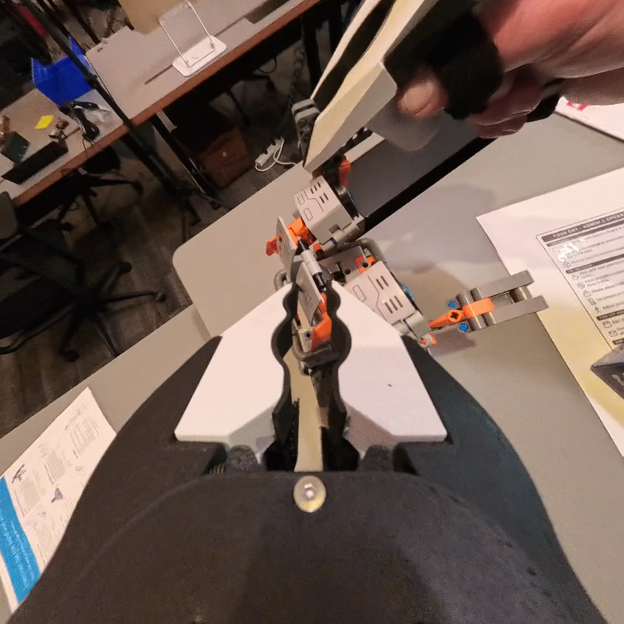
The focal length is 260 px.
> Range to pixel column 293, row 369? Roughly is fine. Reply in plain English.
Maybe 0.32 meters.
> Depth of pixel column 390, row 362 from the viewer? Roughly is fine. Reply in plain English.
The camera is 0.08 meters from pixel column 390, row 362.
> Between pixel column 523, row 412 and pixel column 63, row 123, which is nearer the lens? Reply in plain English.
Pixel column 523, row 412, I think.
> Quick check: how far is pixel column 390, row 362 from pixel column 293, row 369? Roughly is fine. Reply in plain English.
0.25 meters or so.
